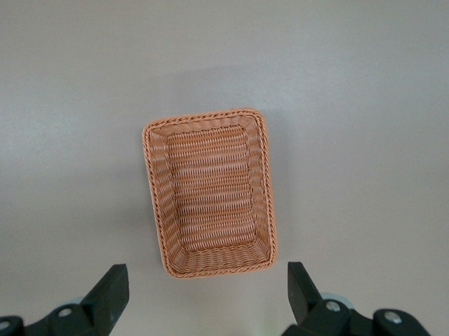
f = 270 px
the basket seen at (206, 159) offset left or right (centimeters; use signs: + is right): -2.8
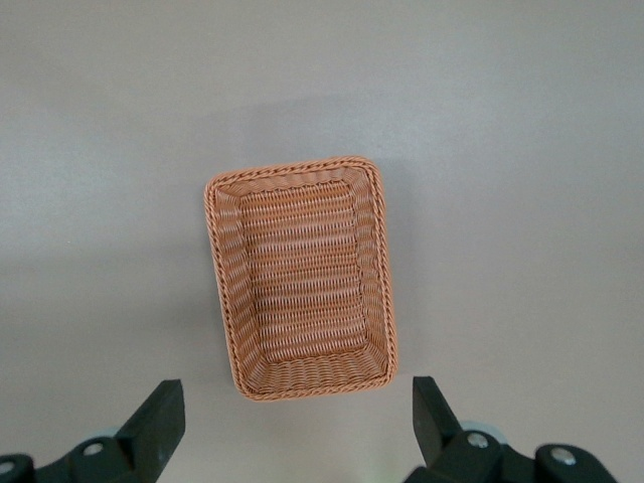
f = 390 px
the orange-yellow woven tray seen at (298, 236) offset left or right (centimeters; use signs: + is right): -2.5
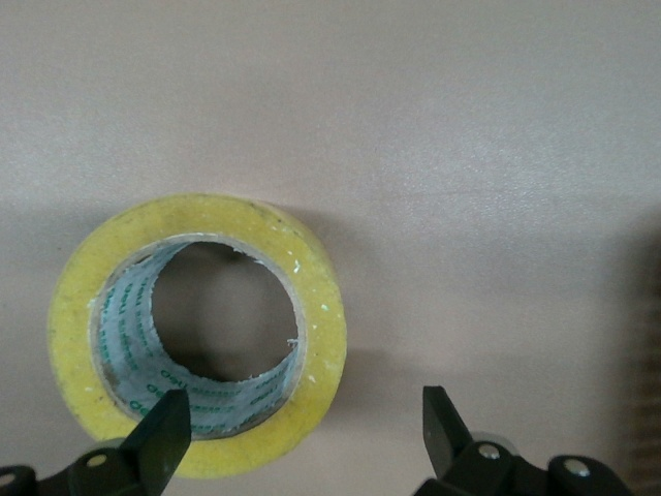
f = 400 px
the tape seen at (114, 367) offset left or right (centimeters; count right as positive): -7.4
